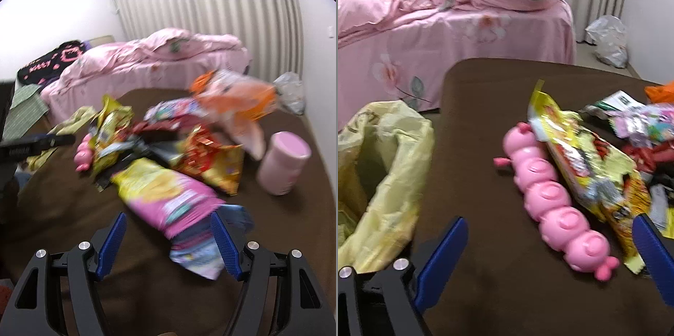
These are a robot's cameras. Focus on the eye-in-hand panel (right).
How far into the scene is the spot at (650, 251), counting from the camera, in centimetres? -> 7.7
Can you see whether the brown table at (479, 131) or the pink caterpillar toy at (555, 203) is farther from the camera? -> brown table
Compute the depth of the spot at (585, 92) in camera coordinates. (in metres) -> 0.312
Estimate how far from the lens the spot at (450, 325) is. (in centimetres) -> 11.4
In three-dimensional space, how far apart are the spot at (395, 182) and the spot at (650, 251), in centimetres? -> 18.6
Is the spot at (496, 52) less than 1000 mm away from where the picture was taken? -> Yes
